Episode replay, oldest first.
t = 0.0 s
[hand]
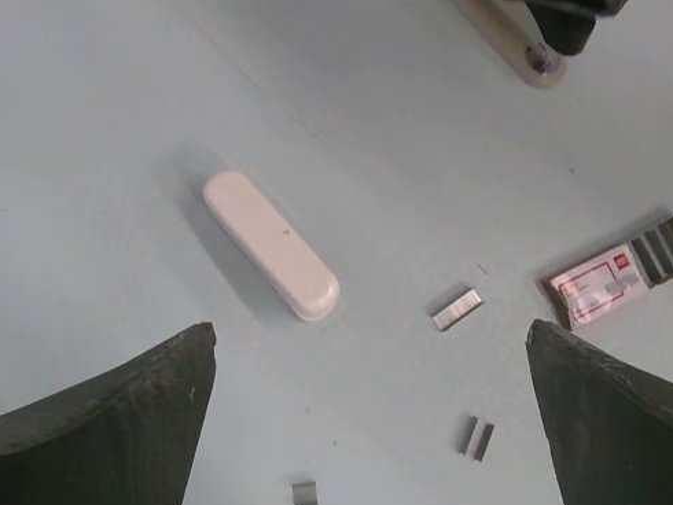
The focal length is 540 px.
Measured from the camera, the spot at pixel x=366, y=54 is 15.2 inches away.
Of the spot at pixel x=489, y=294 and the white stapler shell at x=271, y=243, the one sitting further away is the spot at pixel x=489, y=294.
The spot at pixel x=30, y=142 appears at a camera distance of 13.9 inches.
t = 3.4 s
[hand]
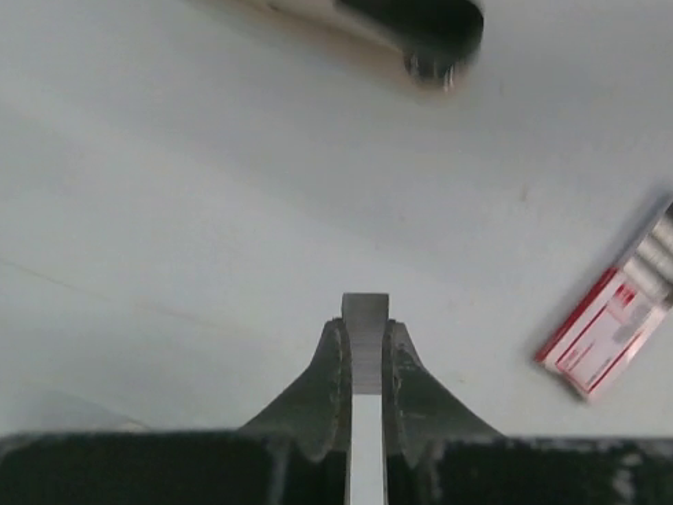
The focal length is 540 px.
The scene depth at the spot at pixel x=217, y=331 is 11.0 inches.
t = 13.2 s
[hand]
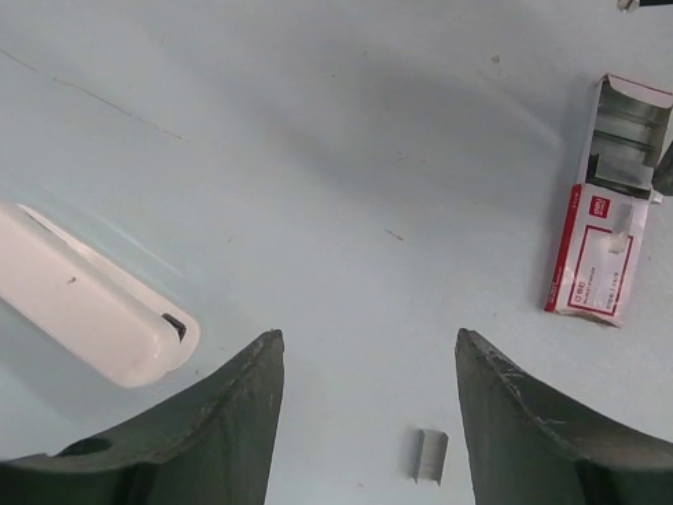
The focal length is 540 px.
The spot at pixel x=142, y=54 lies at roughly 10.3 inches from the camera.
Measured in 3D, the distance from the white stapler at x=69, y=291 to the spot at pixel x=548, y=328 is 8.8 inches.
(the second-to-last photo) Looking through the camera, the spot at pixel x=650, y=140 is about 11.3 inches away.
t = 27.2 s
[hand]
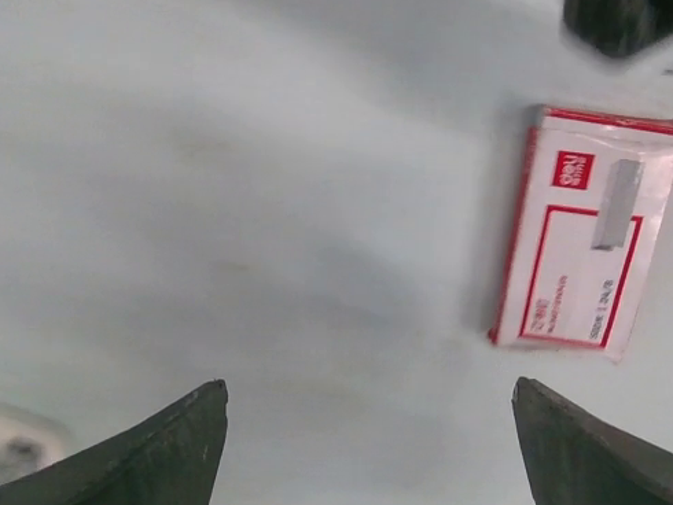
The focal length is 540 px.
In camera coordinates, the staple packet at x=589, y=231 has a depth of 6.0 inches.
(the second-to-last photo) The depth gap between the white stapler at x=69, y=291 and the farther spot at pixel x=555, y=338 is 2.3 inches.
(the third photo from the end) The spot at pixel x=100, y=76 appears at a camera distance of 10.9 inches.
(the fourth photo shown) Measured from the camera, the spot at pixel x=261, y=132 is 6.4 inches away.
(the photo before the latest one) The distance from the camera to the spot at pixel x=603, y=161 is 10.5 inches.
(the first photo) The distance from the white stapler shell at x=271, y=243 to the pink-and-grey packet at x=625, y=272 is 9.8 inches.
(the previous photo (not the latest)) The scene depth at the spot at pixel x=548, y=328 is 10.7 inches.
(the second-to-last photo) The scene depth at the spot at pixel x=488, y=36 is 10.7 inches.
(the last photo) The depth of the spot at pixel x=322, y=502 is 8.6 inches.
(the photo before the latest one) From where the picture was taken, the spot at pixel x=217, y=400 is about 3.8 inches away.
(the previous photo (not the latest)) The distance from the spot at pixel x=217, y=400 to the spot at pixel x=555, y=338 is 8.8 inches.
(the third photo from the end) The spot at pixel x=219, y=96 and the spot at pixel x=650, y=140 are 9.2 inches apart.
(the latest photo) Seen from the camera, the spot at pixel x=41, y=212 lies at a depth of 7.4 inches.
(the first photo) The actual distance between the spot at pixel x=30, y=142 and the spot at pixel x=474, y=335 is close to 12.3 inches.
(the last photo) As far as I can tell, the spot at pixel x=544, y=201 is 5.9 inches from the camera.
